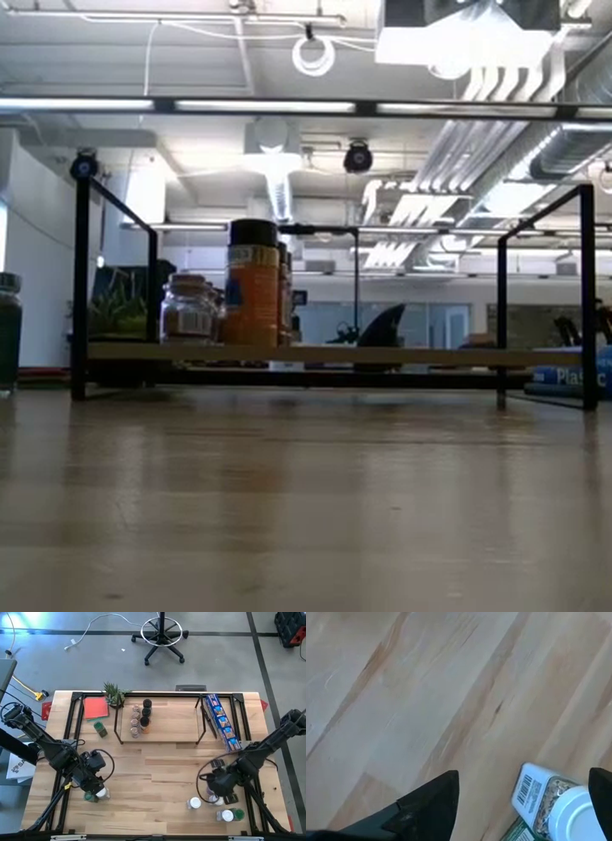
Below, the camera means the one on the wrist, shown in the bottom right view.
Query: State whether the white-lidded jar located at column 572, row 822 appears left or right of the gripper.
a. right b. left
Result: a. right
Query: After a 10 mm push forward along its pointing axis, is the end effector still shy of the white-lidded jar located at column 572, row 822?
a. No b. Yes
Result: b. Yes
